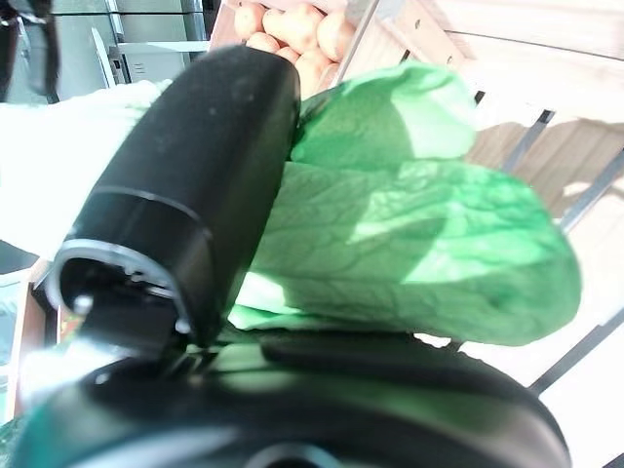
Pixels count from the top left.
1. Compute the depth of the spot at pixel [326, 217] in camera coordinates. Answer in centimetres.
It's roughly 7.3 centimetres from the lens.
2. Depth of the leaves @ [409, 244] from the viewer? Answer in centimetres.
Roughly 6.9 centimetres.
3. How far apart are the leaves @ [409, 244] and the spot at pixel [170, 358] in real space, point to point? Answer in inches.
Roughly 2.2 inches.
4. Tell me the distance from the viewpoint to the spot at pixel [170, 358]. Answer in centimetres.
Estimated at 5.1 centimetres.
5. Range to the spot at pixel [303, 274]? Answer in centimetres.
It's about 7.2 centimetres away.
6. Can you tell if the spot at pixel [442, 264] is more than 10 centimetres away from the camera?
no
